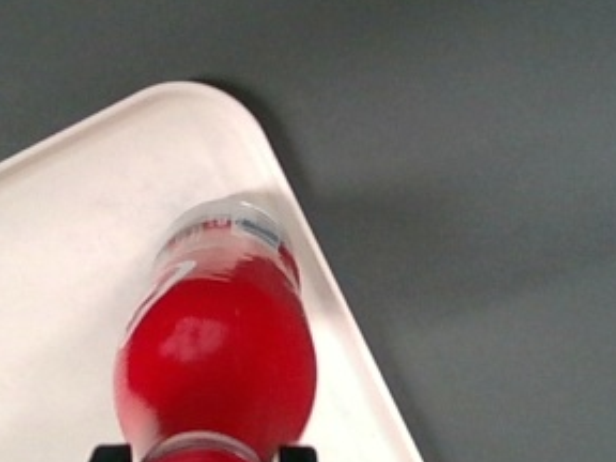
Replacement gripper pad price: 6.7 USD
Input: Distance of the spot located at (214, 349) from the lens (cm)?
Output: Maybe 17.8 cm.
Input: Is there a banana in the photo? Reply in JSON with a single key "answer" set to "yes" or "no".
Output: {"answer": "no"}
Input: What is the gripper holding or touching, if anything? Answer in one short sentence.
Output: It appears to be holding the bottle by its neck end.
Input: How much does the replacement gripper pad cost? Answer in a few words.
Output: 6.7 USD
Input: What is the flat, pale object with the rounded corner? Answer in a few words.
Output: A white tray.
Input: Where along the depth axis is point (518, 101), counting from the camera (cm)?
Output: Its depth is about 31.4 cm.
